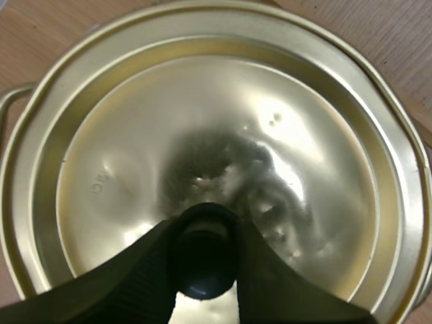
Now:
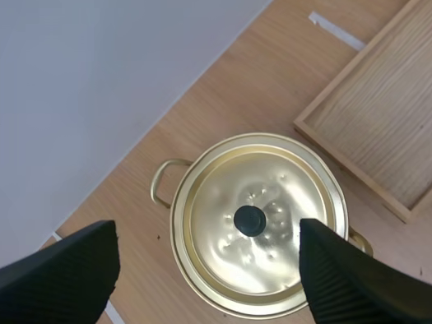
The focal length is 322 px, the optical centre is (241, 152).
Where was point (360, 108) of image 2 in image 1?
out of view
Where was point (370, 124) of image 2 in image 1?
out of view
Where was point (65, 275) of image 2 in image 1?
on the gripper
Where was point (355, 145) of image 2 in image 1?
[370, 29]
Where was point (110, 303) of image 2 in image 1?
hidden
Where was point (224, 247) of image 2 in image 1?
hidden
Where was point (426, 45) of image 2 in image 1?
out of view
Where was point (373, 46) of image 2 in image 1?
out of view
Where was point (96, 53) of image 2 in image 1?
out of view
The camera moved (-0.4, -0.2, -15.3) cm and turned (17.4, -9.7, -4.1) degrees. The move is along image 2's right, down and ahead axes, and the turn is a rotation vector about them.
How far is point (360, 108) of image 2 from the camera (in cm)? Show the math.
In image 1: out of view, so can't triangulate
Estimated depth: about 36.7 cm
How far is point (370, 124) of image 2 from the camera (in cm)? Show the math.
In image 1: out of view, so can't triangulate
Estimated depth: about 36.0 cm
